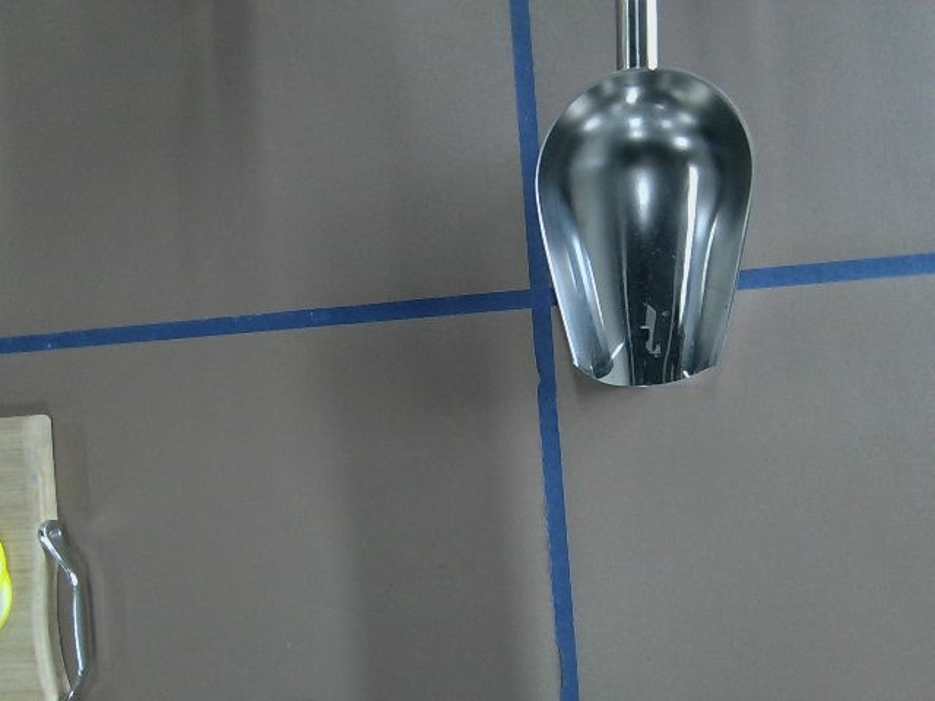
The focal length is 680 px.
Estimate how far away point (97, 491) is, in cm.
39.2
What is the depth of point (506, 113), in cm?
35.8
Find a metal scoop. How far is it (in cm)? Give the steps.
Pixel: (645, 234)
Endpoints: (536, 193), (750, 193)
Size in pixels = 750 - 536 = 214 px
True size ≈ 9.7 cm
Depth = focal length * true size / size in pixels = 680 * 9.7 / 214 = 30.8 cm
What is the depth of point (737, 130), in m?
0.303
